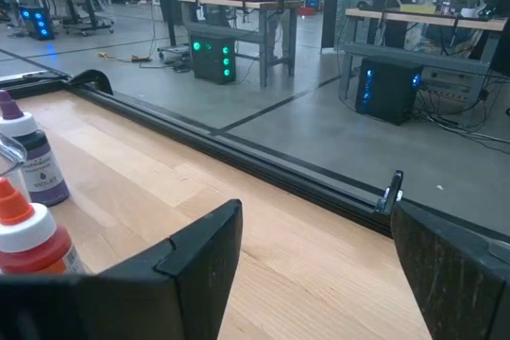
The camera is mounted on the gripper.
Question: If the gripper always grabs whichever remaining object is closest to the camera, would it grab the purple bottle at (16, 124) earlier than the red bottle at (32, 241)?
Answer: No.

Question: Which side of the frame should the arm head for if it wants to touch the purple bottle at (16, 124): right or left?
Answer: Left.

